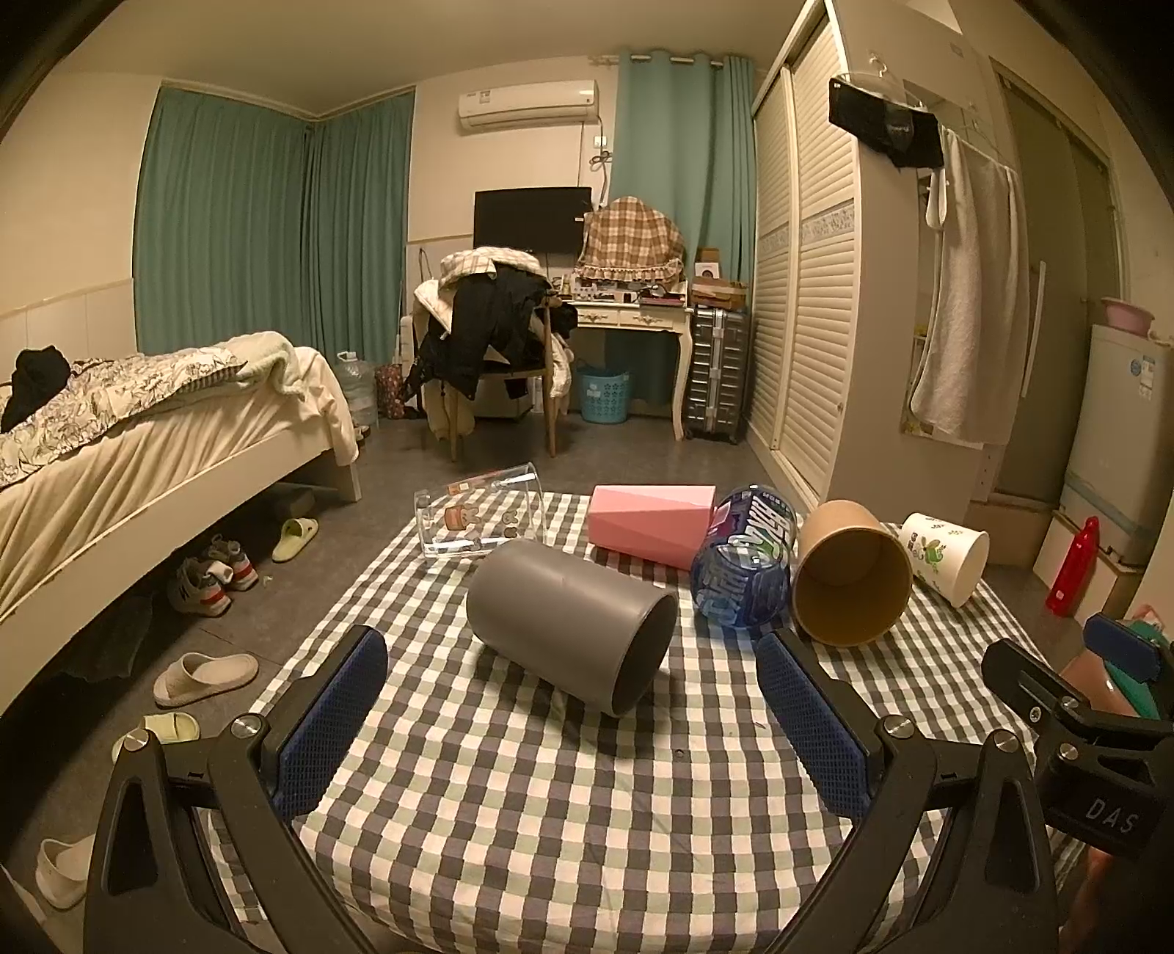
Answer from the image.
Can you estimate how wide the grey cup actually is (centimeters)? Just the number.
Answer: 6.5
Figure out whether the grey cup or the blue bottle is nearer the camera.
Answer: grey cup
What's your best estimate of how long the grey cup is (centimeters)? Just the number.
Answer: 11.8
What distance is the checked tablecloth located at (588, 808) from the camera at (centimeters)? Just the number.
Answer: 16.7
